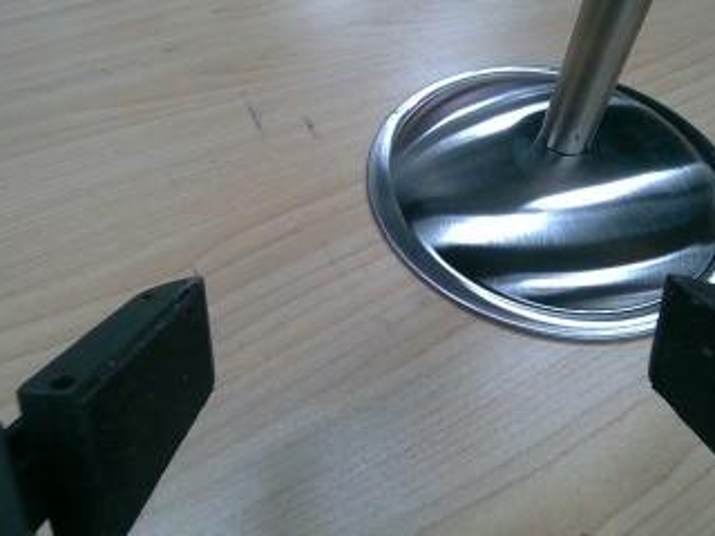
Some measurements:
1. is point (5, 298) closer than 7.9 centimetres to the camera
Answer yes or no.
no
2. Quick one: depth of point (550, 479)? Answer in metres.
~0.132 metres
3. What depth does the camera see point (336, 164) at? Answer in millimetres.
~205 millimetres
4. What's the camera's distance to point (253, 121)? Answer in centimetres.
~22.3 centimetres
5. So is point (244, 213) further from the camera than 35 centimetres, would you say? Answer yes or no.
no
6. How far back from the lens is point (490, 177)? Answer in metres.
~0.186 metres
